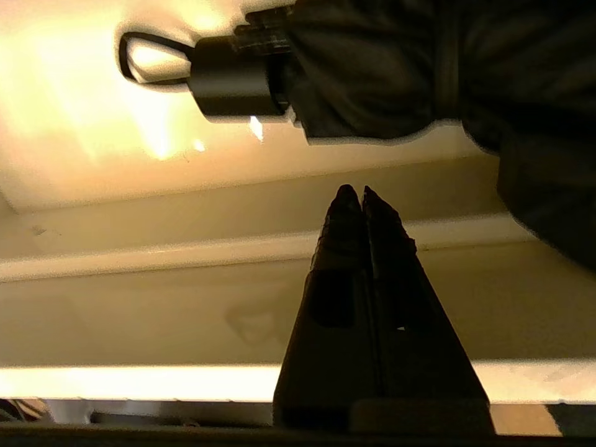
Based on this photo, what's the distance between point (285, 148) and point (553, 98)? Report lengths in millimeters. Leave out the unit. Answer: 142
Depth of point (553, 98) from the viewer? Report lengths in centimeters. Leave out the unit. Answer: 12.7
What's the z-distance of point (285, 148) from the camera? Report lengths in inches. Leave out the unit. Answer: 9.2
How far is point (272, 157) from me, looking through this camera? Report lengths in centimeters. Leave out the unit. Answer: 24.0
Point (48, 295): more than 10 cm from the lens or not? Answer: Yes
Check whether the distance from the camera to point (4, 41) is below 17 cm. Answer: No
